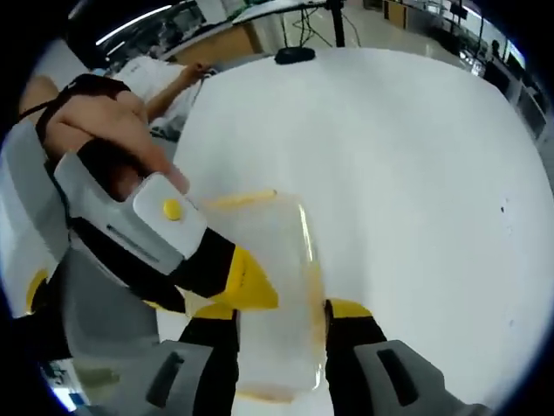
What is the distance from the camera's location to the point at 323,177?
0.733 ft

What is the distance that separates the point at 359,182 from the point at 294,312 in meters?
0.170

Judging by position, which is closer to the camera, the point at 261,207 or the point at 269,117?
the point at 261,207

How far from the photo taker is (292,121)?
10.61 inches

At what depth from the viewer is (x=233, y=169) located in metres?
0.264

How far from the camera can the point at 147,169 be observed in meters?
0.074

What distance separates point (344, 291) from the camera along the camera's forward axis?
172 millimetres

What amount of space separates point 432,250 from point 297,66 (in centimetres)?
43.9

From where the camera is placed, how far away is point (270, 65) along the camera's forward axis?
1.194ft

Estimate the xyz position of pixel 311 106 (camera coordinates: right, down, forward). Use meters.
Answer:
(0.056, -0.171, 0.274)

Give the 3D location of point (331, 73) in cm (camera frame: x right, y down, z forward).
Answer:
(11.3, -28.2, 30.0)

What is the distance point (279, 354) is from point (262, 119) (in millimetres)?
342

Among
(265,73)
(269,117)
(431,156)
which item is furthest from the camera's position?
(265,73)

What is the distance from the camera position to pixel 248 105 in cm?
31.5

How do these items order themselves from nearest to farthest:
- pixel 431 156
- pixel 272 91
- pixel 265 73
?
pixel 431 156
pixel 272 91
pixel 265 73

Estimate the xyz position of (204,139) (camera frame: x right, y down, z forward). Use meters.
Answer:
(-0.135, -0.129, 0.311)

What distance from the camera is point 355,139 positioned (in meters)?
0.232

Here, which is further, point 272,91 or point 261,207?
point 272,91

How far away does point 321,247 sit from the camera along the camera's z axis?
7.70 inches

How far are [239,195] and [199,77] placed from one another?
77.9cm

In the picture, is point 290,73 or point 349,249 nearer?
point 349,249

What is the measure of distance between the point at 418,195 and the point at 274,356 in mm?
261

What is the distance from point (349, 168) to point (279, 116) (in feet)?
0.482
